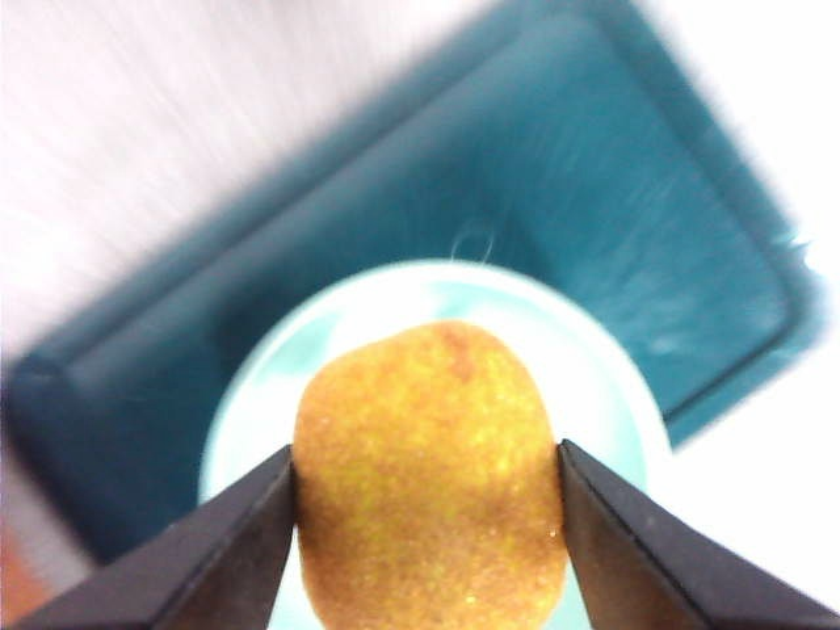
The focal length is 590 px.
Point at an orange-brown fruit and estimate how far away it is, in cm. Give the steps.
Pixel: (429, 511)
Opposite edges: (297, 491), (557, 469)
Apparent span = √((557 - 297)² + (491 - 469)²) = 261 px
Real span ≈ 5.0 cm
Distance from the camera = focal length × real span / apparent span = 590 × 5.0 / 261 = 11.3 cm
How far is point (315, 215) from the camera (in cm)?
22.5
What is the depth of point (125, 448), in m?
0.221
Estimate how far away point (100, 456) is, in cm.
22.0
